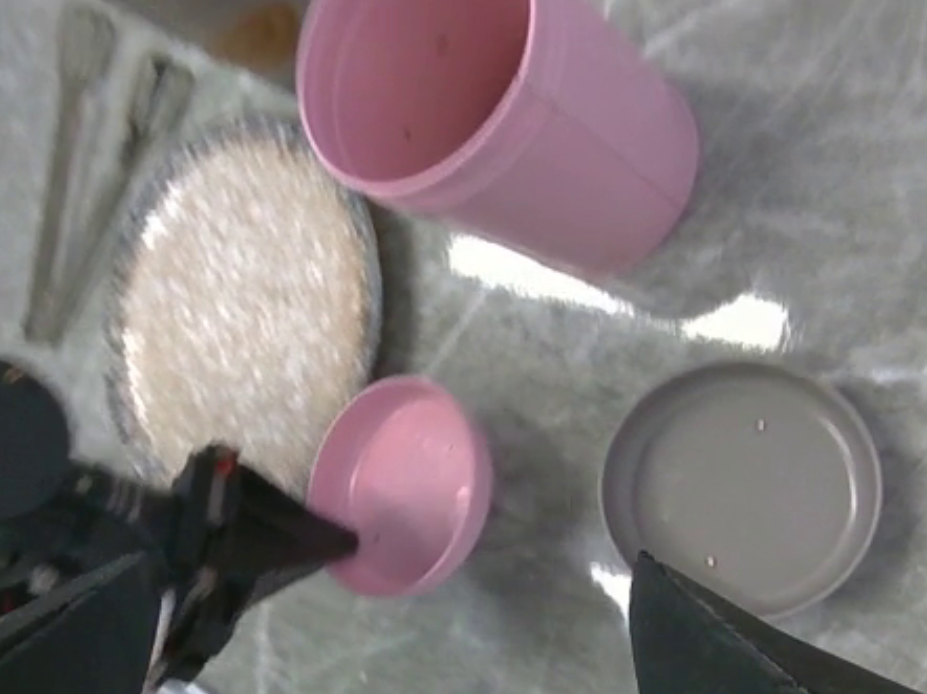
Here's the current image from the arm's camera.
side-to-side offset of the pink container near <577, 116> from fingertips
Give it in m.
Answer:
Should be 0.060 m right.
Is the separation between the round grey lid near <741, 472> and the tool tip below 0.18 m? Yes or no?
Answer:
no
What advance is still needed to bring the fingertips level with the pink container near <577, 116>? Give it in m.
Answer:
0.202 m more.
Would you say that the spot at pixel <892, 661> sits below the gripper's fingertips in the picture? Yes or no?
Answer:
Yes.
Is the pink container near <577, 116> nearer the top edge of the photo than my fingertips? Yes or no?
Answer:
Yes.
